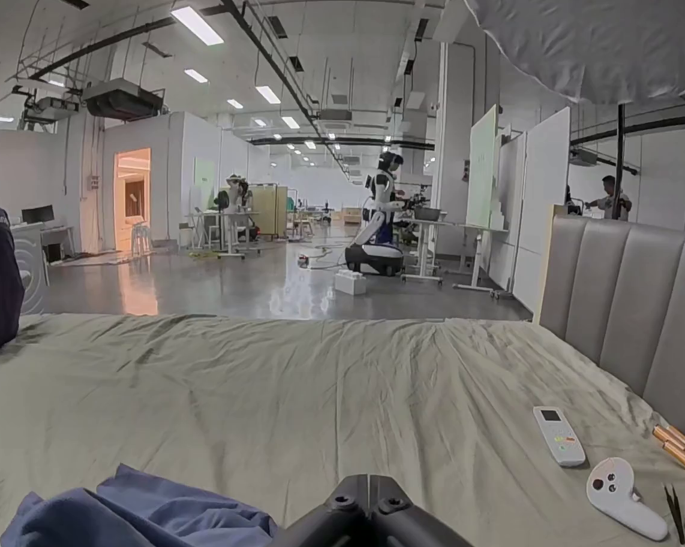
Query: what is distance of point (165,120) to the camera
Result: 618.7 cm
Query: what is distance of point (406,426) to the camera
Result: 45.6 cm
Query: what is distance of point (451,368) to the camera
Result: 64.6 cm
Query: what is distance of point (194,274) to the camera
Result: 433.7 cm
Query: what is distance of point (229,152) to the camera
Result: 727.5 cm
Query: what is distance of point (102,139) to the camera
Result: 614.4 cm
